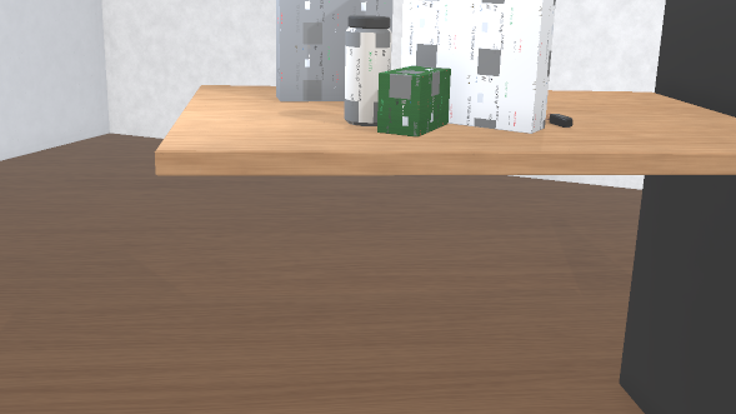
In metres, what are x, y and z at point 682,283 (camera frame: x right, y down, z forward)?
(0.598, 0.145, 1.489)

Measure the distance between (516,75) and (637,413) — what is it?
0.913 m

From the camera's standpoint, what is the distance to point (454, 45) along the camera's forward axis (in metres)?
1.120

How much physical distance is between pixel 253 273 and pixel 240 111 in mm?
1249

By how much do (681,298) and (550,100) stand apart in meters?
0.460

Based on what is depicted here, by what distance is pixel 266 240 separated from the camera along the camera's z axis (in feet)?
8.818

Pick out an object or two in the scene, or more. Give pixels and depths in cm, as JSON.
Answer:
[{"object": "box", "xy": [412, 100], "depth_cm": 103.3}, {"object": "jar", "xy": [365, 66], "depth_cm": 108.2}]

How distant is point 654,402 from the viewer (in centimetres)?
160.9

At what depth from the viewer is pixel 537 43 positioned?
41.62 inches

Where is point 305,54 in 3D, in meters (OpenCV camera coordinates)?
(-0.102, -0.249, 1.296)

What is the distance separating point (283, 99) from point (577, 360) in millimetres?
1016

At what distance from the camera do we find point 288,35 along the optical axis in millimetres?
1281

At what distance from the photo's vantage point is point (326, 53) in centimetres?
130.3

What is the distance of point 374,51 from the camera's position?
1077mm

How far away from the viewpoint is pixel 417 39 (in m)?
1.147
